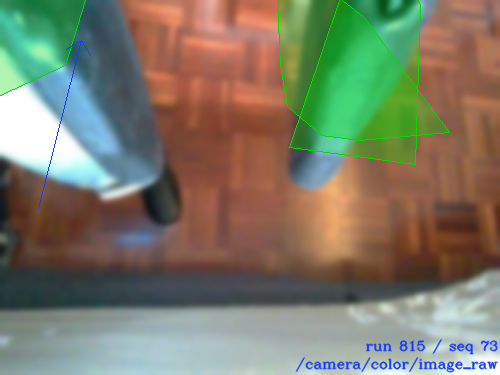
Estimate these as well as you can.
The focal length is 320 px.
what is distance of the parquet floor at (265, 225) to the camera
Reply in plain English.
In camera coordinates, the parquet floor at (265, 225) has a depth of 69.3 cm.
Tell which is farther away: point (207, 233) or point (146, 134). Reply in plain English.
Checking point (207, 233) against point (146, 134), the farther from the camera turns out to be point (207, 233).
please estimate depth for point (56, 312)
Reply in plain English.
Point (56, 312) lies at roughly 33.6 cm from the camera.
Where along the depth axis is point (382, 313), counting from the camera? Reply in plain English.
The range from the camera to point (382, 313) is 39.3 cm.
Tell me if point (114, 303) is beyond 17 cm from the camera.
Yes
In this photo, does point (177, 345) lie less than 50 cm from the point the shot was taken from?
Yes
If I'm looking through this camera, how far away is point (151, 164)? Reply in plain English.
Point (151, 164) is at a depth of 9.5 cm.
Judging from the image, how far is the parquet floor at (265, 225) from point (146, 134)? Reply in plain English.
Measured in 3D, the distance from the parquet floor at (265, 225) to point (146, 134) is 61.3 cm.
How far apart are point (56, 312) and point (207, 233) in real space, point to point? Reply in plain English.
Point (56, 312) and point (207, 233) are 35.3 cm apart.
